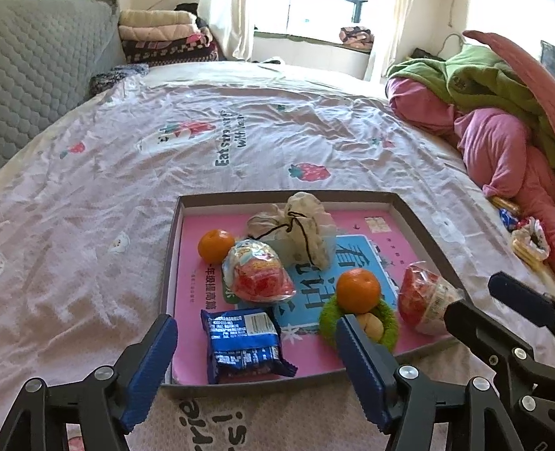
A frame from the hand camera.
1. How far back from the lens is the surface at (x=327, y=427), in mm?
About 159mm.
2. How far back from the lens is the surface at (x=64, y=89), in mm?
About 672mm.
3. How far back from the lens is the surface at (x=190, y=61), in mm?
About 1473mm.
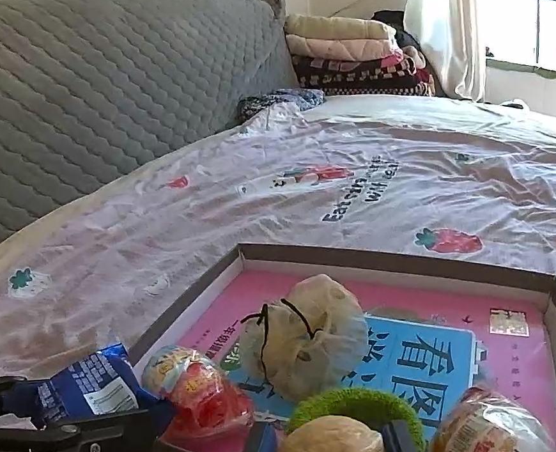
4. How far back from the lens is the surface at (x=509, y=405), in mm?
About 140mm.
5. How far back from the lens is the surface at (x=408, y=407), in mm?
About 185mm.
6. How far back from the lens is the surface at (x=469, y=81), in mm?
About 2202mm.
